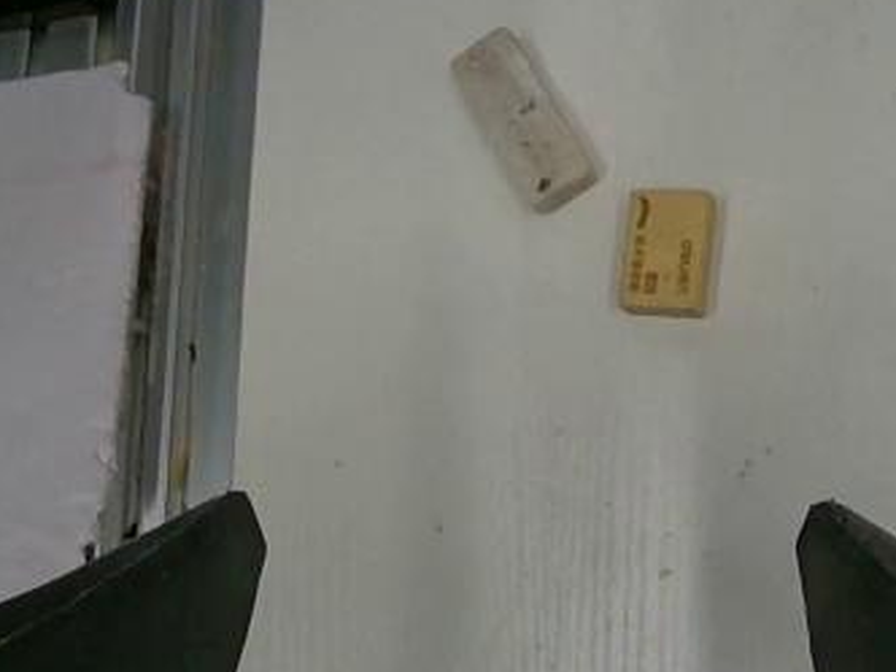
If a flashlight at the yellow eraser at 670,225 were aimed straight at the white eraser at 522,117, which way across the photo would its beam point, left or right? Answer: left
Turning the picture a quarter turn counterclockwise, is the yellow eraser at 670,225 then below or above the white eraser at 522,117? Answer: above
